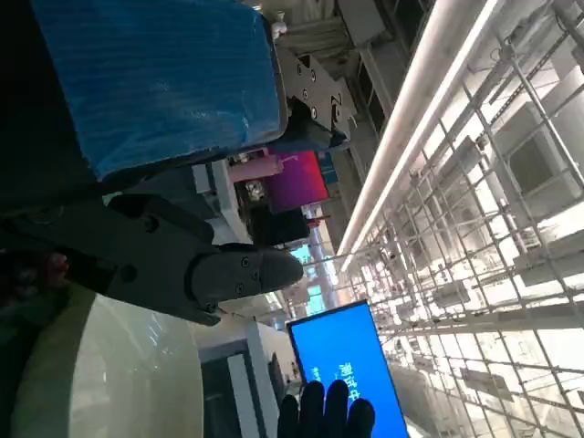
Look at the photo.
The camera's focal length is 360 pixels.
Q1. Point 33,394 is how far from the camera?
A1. 8.1 in.

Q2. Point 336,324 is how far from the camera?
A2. 57.5 in.

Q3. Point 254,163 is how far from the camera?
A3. 66.7 in.

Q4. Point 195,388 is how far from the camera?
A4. 16.3 in.

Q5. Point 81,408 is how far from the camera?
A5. 10.8 in.

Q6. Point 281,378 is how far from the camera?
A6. 58.5 in.

